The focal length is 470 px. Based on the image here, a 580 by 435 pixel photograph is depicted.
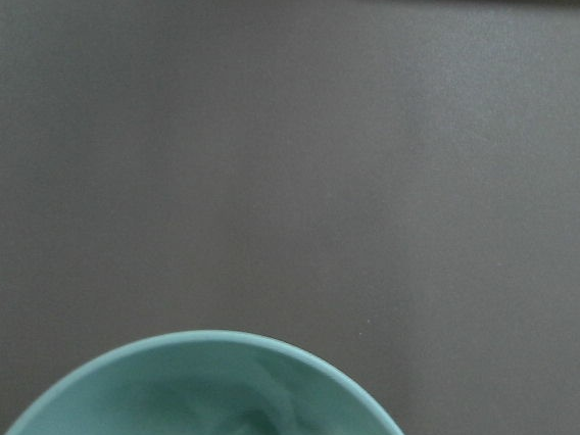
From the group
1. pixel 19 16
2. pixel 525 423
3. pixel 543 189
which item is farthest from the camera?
pixel 19 16

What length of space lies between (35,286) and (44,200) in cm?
3.7

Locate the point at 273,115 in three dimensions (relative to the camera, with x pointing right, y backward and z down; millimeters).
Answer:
(-8, -213, -46)

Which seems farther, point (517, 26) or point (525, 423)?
point (517, 26)

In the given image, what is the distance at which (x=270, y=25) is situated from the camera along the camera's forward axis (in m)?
0.223

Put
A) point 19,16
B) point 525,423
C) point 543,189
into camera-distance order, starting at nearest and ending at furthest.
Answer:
point 525,423 → point 543,189 → point 19,16

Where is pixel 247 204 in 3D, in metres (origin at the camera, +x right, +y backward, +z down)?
(-0.018, -0.204, -0.005)

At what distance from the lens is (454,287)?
19.5cm

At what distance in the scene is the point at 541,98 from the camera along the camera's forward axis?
213 mm

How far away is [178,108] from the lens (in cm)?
21.4

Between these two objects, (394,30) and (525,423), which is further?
(394,30)

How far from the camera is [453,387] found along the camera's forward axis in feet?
0.609

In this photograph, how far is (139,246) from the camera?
0.657 ft

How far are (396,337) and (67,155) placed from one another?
0.162 m

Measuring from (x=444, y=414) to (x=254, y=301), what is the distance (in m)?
0.087

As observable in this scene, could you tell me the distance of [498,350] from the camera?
0.189m

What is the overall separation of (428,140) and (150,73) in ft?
0.426

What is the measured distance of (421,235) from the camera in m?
0.200

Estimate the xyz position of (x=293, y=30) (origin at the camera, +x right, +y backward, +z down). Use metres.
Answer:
(0.002, -0.223, -0.088)

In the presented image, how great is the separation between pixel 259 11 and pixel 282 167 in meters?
0.078

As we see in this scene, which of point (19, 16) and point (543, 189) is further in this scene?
point (19, 16)

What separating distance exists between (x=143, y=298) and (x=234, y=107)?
92 millimetres

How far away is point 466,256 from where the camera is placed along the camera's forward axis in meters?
0.197
